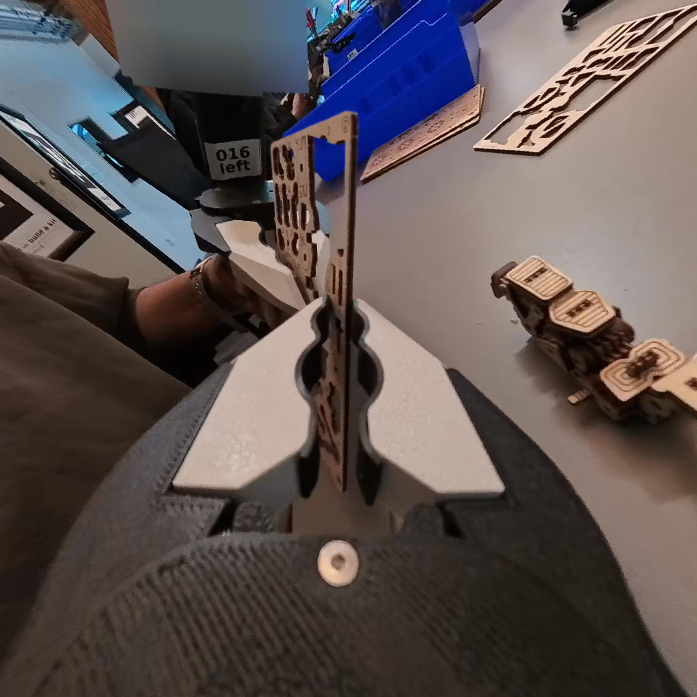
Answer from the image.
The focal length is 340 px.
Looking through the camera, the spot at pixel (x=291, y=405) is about 3.2 inches away.
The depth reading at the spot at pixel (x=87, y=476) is 8.8 inches.
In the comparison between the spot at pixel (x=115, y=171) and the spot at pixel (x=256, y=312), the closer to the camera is the spot at pixel (x=256, y=312).
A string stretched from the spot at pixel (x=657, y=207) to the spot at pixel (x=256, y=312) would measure 10.7 inches.
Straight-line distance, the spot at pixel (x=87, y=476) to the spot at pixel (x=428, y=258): 11.5 inches.
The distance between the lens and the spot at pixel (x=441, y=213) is 12.0 inches.
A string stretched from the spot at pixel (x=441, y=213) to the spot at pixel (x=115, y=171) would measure 198.0 inches.
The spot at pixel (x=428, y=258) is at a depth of 11.0 inches.
